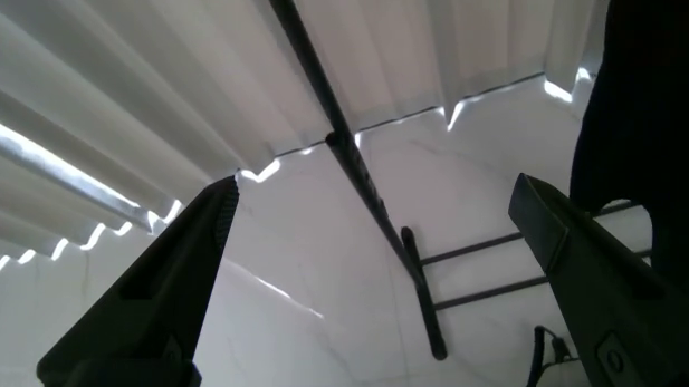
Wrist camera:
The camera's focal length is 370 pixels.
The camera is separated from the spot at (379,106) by 136.6 cm.
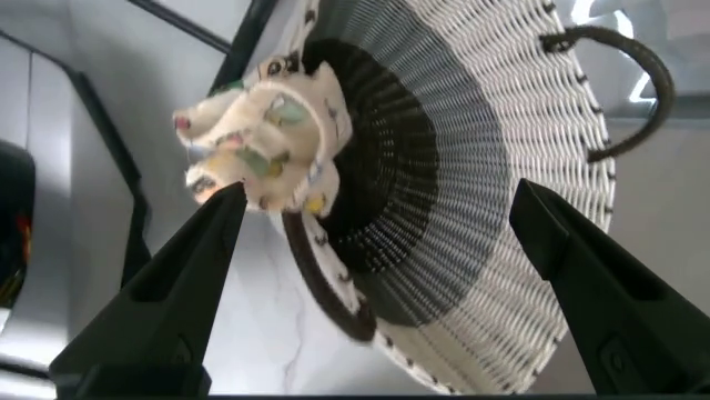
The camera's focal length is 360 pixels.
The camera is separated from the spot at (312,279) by 21.7 cm.
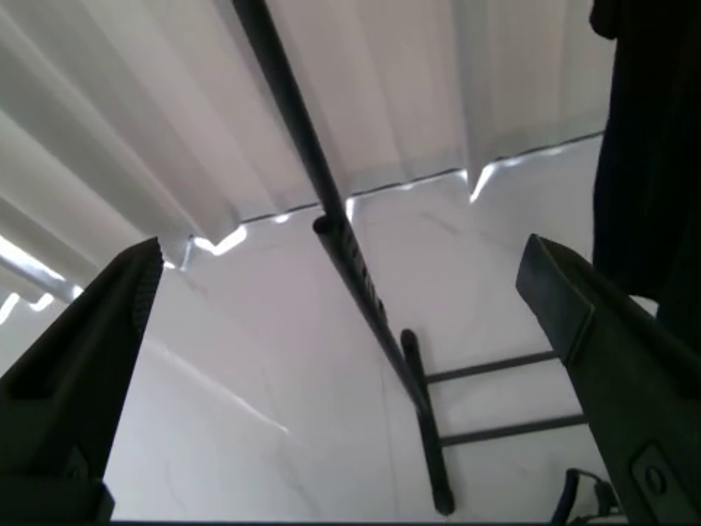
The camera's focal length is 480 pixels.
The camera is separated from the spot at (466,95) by 109.8 cm.
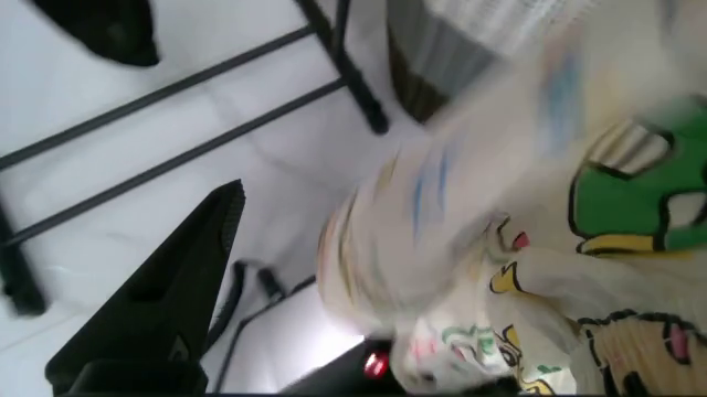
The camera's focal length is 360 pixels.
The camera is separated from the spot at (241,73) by 73.5 cm.
